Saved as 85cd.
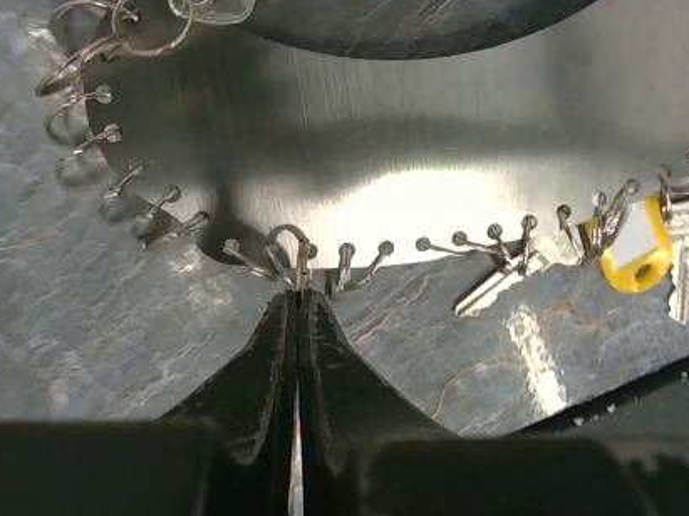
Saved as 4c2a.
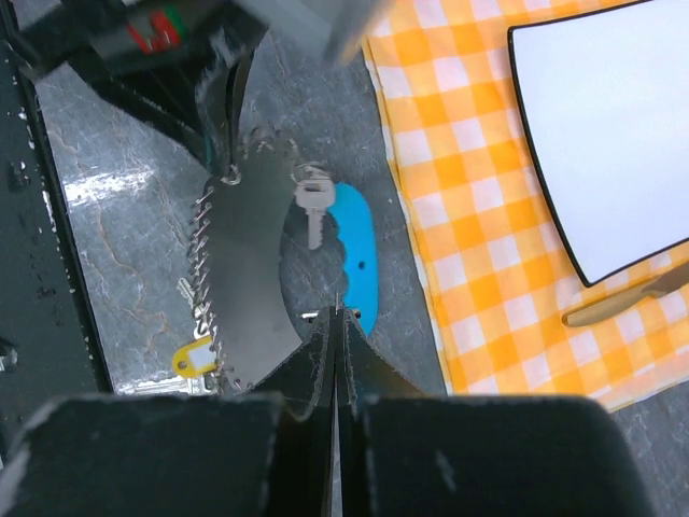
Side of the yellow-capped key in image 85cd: right.
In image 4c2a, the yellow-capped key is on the left.
